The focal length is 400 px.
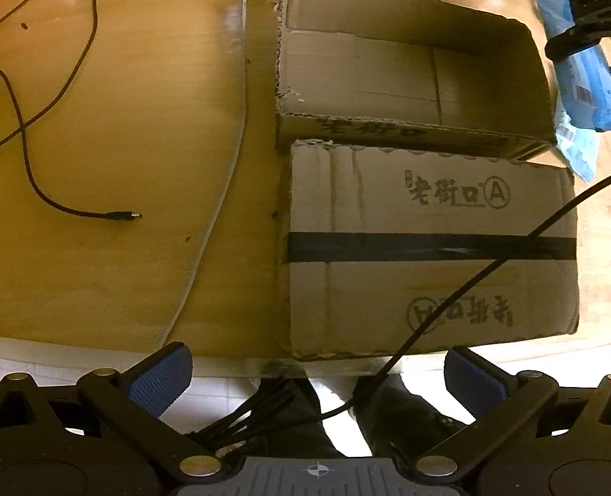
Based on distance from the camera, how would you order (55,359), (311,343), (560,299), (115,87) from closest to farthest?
(311,343) → (560,299) → (55,359) → (115,87)

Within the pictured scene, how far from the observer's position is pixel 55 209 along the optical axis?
29.6 centimetres

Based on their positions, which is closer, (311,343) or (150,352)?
(311,343)

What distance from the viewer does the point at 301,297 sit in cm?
22.8

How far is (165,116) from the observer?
31.7 centimetres

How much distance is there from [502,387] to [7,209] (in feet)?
1.27

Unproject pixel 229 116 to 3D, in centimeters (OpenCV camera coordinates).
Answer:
(-6.5, -11.1, 32.4)

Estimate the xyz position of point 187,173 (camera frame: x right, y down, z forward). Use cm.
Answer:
(-9.7, -6.1, 31.4)

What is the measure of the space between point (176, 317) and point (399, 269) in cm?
17.3

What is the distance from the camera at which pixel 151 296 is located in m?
0.30

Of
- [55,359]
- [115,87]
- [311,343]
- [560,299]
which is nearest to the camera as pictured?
[311,343]

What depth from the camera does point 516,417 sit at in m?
0.07

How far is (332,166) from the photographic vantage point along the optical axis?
0.24 m

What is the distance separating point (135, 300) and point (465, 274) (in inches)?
9.70

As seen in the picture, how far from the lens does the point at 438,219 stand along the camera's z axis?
0.24 metres

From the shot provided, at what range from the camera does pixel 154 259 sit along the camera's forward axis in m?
0.30

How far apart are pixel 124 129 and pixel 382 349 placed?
273 mm

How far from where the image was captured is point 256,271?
1.021ft

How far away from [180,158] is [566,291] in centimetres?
32.3

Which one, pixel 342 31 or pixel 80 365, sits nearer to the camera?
pixel 80 365

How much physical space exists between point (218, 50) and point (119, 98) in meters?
0.10

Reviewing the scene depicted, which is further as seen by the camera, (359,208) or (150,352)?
(150,352)

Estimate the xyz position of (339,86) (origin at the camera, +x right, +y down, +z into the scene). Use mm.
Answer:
(30, -143, 334)
